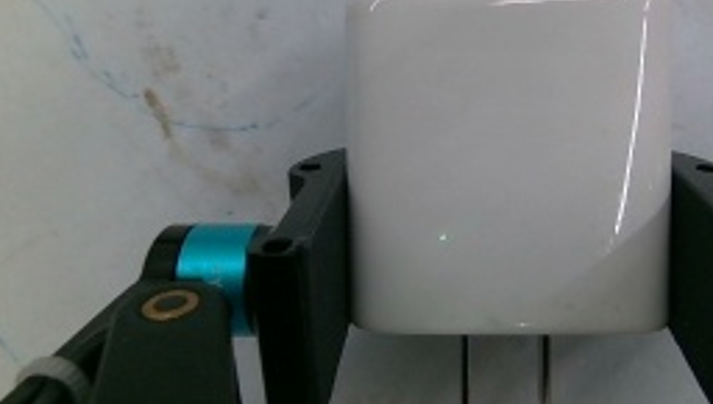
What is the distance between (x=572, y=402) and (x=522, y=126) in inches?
2.58

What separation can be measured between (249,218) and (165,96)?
0.029 meters

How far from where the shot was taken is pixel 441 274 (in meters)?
0.075

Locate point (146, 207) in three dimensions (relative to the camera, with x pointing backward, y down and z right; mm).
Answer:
(-126, 1, -40)

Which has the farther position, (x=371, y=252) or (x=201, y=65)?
(x=201, y=65)

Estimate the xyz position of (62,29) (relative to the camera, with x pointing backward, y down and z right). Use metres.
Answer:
(-0.127, -0.034, -0.057)

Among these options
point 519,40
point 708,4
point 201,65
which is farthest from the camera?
point 201,65

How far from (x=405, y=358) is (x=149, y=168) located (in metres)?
0.062

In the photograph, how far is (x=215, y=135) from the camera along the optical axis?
0.401 feet

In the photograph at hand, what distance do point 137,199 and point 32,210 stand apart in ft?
0.073

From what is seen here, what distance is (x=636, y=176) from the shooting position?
2.76 inches

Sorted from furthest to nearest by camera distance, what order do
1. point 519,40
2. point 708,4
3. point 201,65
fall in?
1. point 201,65
2. point 708,4
3. point 519,40

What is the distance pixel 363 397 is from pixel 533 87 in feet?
0.242

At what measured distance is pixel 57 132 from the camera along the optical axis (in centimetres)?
12.9

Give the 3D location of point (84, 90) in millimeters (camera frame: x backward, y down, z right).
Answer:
(-127, -22, -52)

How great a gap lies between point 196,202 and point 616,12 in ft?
0.282

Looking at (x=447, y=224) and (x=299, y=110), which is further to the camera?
(x=299, y=110)

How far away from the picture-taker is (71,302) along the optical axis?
131mm

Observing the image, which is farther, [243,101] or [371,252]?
[243,101]

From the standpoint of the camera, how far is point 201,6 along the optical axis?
12.1 centimetres

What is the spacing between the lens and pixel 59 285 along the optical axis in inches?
5.16

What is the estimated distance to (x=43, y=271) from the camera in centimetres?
13.2

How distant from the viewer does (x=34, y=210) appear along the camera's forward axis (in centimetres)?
13.1
